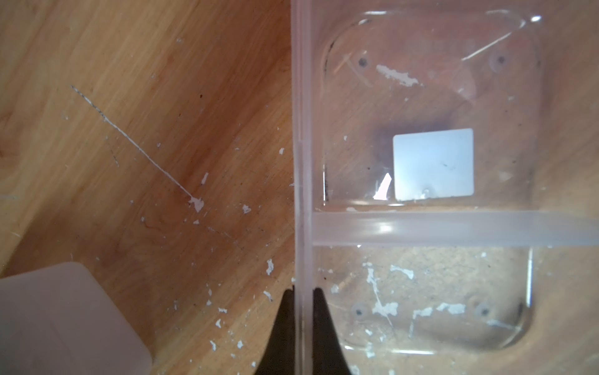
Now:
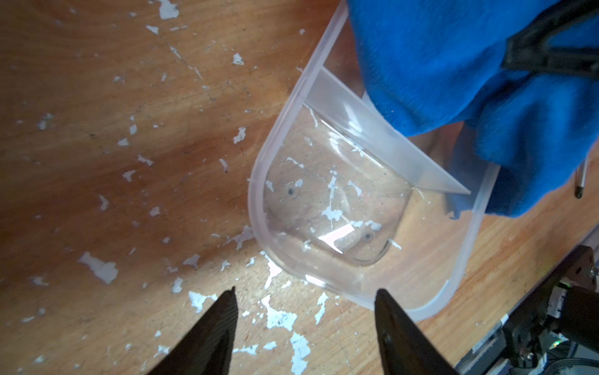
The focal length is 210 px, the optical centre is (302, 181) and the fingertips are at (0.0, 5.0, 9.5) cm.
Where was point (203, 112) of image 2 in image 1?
[240, 261]
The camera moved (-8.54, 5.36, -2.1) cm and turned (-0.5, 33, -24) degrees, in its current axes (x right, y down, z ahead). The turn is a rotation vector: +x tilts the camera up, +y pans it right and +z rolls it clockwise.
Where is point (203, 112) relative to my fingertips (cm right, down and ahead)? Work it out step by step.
Match in image 1: (240, 261)
Lens distortion: small
Without the rotation = (240, 261) rotated by (0.5, -33, 24) degrees = (9, 218)
Shift in x = 9 - 203 = -194 px
Pixels from centre = 9 - 302 = -293 px
Depth = (focal length · move right - pixels from centre · move ahead) / shift = (210 · (-8.54) - (-293) · (-2.1)) / (-194) = (-1793.4 - 615.3) / (-194) = -2408.7 / (-194) = 12.4 cm
Right of the camera ≈ -5.9 cm
Down from the camera ≈ -3.8 cm
From the fingertips = (right, down, depth) - fingertips = (-5.9, -3.8, 12.4) - (0.0, 5.0, 9.5) = (-5.9, -8.8, 2.9) cm
Would the fingertips close on that exact spot? no
